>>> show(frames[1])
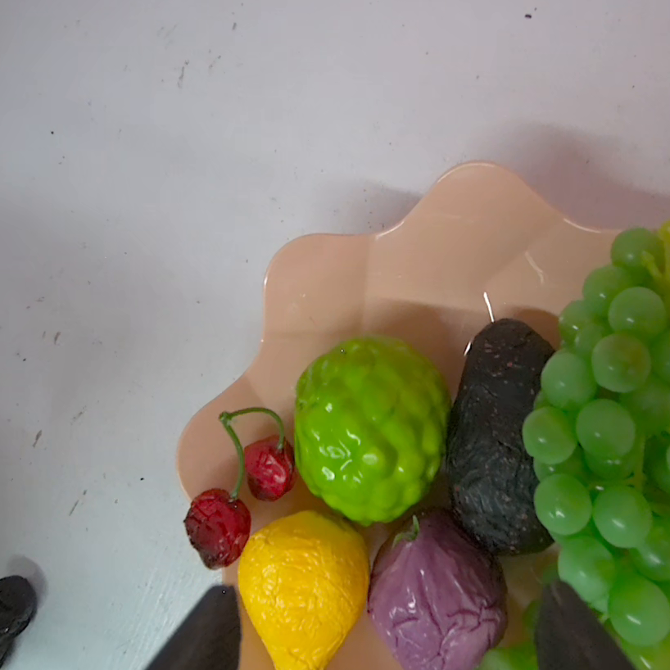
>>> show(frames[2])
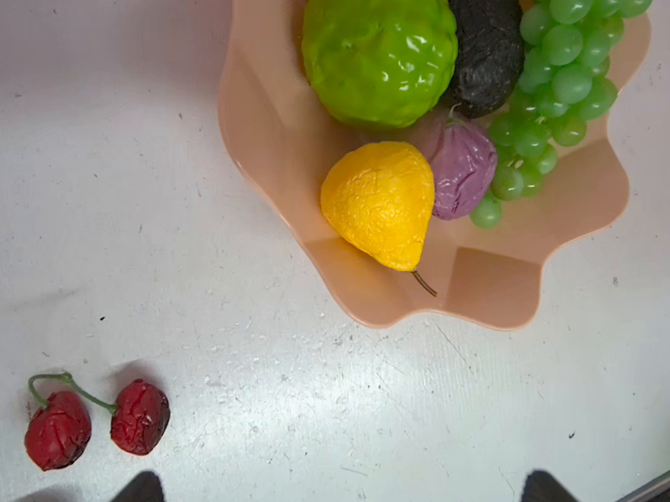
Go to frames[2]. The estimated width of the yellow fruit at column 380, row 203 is 5.5 centimeters.
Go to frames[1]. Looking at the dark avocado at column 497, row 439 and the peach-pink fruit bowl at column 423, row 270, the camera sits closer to the dark avocado.
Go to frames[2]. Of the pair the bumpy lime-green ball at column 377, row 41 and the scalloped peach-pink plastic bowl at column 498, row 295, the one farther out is the scalloped peach-pink plastic bowl.
